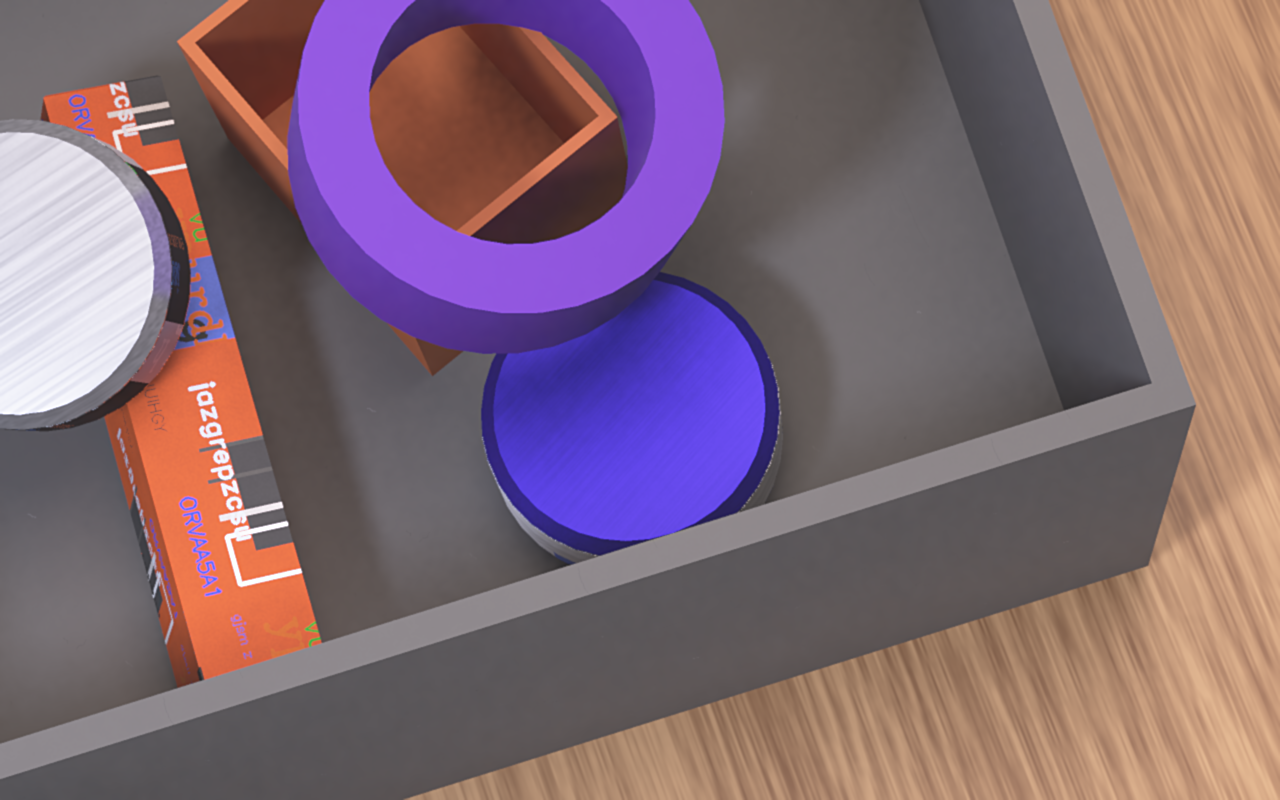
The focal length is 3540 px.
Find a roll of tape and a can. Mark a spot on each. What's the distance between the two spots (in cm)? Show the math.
Roll of tape: pixel (470, 273), depth ≈ 92.0 cm
Can: pixel (635, 424), depth ≈ 99.9 cm
Offset in the image plane ≈ 5.8 cm
Depth offset = 99.9 − 92.0 = 7.9 cm
Total distance = √(offset in the image plane² + depth offset²) = √(5.8² + 7.9²) = 9.8 cm
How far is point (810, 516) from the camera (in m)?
0.852
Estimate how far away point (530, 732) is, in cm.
97.8
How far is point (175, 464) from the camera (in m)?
0.990
